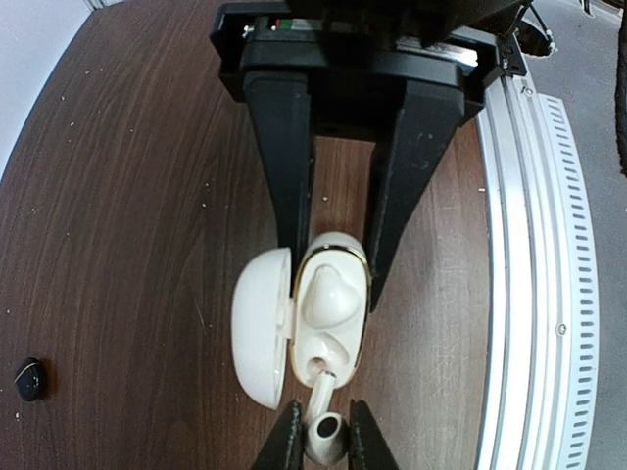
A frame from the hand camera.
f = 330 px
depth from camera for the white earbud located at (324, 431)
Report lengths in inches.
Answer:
About 3.3 inches
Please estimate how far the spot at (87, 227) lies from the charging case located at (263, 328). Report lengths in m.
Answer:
About 0.345 meters
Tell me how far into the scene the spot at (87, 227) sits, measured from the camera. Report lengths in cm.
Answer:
About 31.6 centimeters
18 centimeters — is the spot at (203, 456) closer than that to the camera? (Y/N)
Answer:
N
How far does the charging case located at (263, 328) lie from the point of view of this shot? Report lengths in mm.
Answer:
About 87 millimeters
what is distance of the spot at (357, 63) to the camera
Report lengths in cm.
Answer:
About 8.7 centimeters
